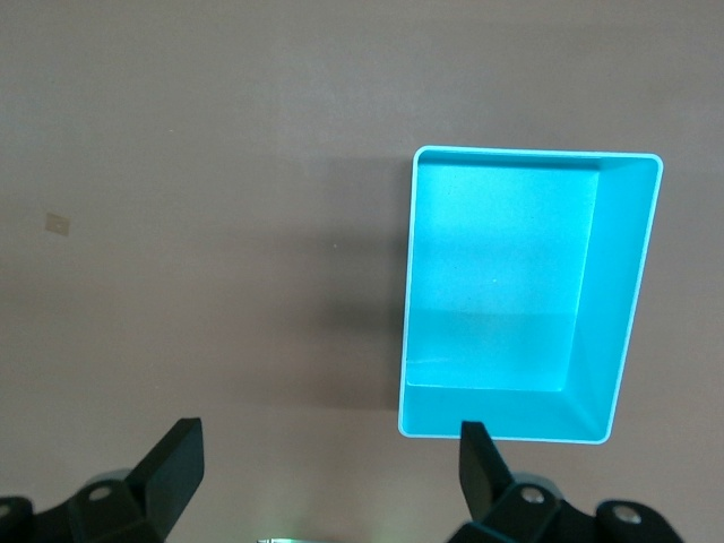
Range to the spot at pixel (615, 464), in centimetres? Looking through the camera, the spot at pixel (615, 464) is about 61.1 centimetres away.
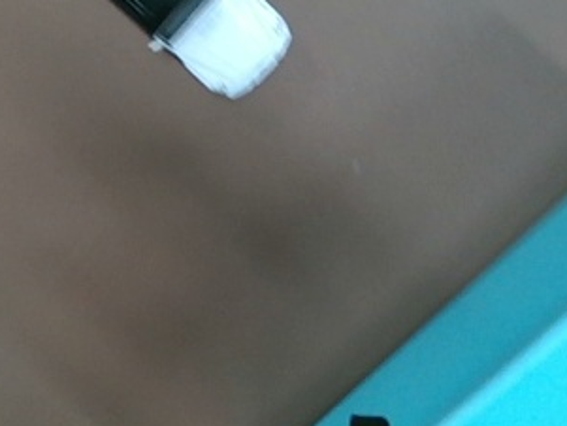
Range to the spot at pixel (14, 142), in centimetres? Looking through the camera, the spot at pixel (14, 142) is about 39.7 centimetres away.
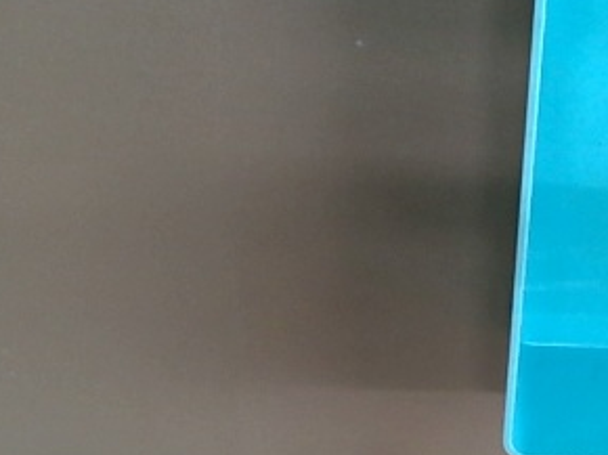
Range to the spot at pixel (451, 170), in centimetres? Looking through the camera, the spot at pixel (451, 170) is about 46.2 centimetres away.
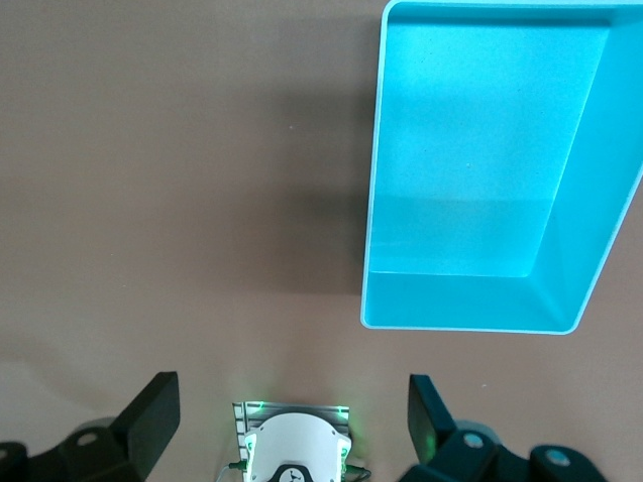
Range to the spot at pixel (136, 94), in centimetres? Looking through the camera, the spot at pixel (136, 94) is about 42.4 centimetres away.
